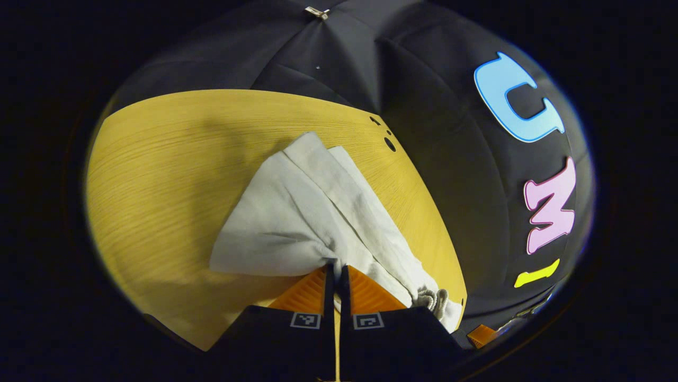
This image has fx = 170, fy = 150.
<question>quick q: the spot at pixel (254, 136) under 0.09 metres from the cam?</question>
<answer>No</answer>
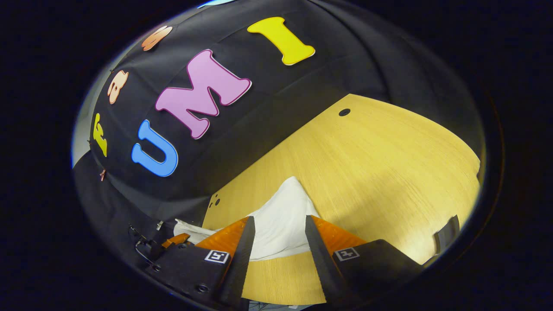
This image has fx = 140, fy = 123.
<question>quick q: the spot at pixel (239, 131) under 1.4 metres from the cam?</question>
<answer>Yes</answer>
